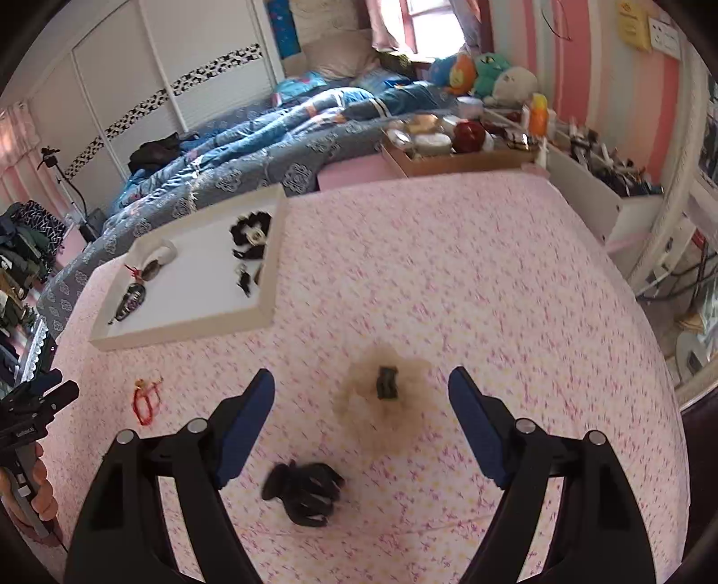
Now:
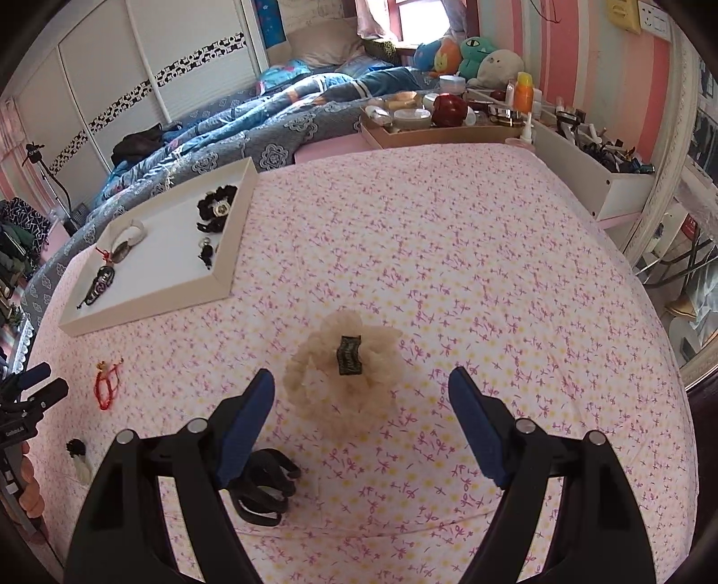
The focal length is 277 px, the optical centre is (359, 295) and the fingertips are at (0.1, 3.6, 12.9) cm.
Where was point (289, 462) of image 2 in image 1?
[334, 473]
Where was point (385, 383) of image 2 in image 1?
[416, 406]
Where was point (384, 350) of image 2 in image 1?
[415, 378]
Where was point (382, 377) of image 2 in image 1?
[413, 401]
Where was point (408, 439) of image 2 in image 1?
[434, 452]
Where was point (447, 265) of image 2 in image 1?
[468, 300]
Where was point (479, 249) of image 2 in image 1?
[497, 284]
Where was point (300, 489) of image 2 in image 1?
[343, 495]
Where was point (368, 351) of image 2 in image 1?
[402, 379]
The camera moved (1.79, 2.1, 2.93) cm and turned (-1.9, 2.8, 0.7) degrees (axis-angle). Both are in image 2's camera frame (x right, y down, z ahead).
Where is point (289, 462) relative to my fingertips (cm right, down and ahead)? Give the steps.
Match in image 1: (334, 473)
Lens distortion: too large to triangulate
Estimated depth ~ 13.7 cm
Right of the camera ~ -4.1 cm
Down from the camera ~ 9.8 cm
From the fingertips = (right, down, depth) - fingertips = (-4.1, 9.8, 13.7) - (0.1, 3.6, 12.9) = (-4.2, 6.2, 0.8) cm
Between the fingers? no
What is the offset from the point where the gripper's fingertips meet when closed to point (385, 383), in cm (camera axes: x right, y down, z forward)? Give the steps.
Match in image 1: (416, 406)
Lens distortion: too large to triangulate
Estimated depth ~ 14.8 cm
Right of the camera ~ 1.4 cm
Down from the camera ~ 4.9 cm
From the fingertips = (right, down, depth) - fingertips = (1.4, 4.9, 14.8) - (0.1, 3.6, 12.9) = (1.3, 1.3, 1.9) cm
Between the fingers? maybe
